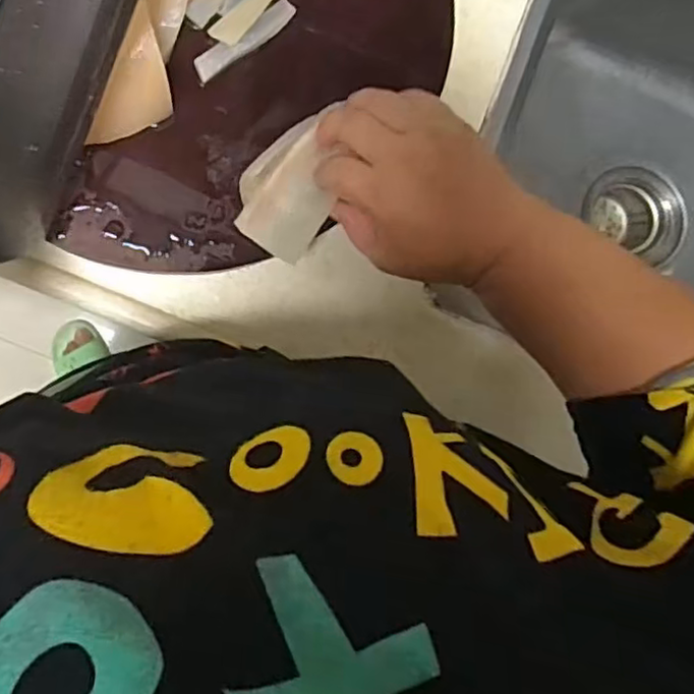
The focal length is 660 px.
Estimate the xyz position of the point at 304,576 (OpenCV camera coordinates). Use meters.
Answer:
(-0.014, 0.063, 0.205)

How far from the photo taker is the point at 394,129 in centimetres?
36.0

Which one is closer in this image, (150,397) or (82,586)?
(82,586)

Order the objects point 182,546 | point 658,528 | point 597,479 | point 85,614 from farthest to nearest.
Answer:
point 597,479 → point 658,528 → point 182,546 → point 85,614

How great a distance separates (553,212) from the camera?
354mm

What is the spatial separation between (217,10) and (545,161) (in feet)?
1.460

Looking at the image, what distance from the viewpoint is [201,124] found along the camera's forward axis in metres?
0.415

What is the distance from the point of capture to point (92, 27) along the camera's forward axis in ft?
0.920

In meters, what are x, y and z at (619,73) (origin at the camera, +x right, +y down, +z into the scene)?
(0.293, -0.303, 0.751)

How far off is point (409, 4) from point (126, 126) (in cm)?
21.5

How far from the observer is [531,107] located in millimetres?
712

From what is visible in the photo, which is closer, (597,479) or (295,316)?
(597,479)

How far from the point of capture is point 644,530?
11.73 inches

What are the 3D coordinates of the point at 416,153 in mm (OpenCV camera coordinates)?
(37, -106, 358)

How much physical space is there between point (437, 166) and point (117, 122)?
19.5cm

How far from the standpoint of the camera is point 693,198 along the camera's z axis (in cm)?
80.5

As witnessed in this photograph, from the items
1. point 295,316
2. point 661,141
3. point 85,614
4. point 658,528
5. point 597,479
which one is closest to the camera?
point 85,614

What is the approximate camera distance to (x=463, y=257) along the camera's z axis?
367 mm

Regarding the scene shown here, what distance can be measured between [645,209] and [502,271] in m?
0.527

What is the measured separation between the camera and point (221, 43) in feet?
1.331

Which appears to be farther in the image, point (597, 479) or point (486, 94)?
point (486, 94)

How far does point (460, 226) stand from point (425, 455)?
6.16 inches

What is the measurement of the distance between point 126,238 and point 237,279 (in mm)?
93
